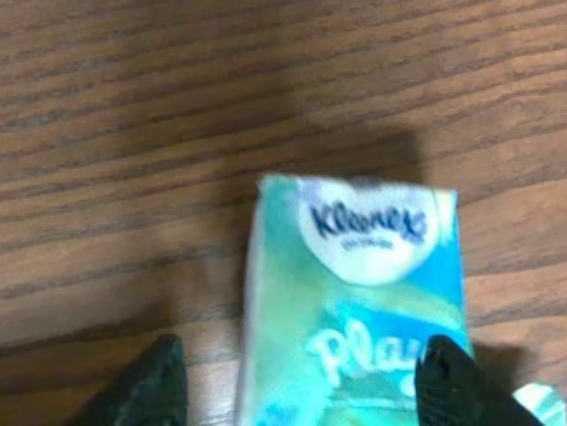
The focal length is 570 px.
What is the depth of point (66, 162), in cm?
15.5
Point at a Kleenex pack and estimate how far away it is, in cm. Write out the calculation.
Location: (353, 254)
Endpoints: (246, 326), (467, 342)
Apparent size = √((467 − 246)² + (342 − 326)²) = 222 px
Physical size ≈ 4.9 cm
Distance from the camera = focal length × physical size / apparent size = 570 × 4.9 / 222 = 12.6 cm
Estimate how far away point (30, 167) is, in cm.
15.4
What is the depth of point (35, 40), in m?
0.154
